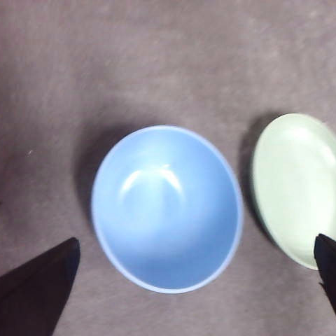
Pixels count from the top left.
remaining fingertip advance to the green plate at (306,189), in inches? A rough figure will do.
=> 11 inches
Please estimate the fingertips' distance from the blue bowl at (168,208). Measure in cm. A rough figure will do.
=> 19 centimeters
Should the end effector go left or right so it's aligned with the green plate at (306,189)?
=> Right
